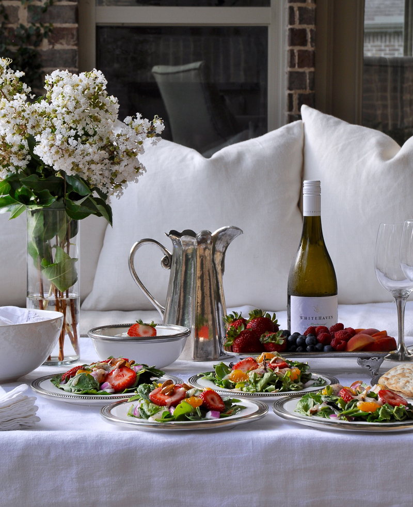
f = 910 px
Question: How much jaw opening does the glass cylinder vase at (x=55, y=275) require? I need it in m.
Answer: Close to 0.08 m.

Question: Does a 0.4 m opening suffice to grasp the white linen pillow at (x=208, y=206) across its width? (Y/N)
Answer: N

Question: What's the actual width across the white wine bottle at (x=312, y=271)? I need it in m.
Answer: Maybe 0.08 m.

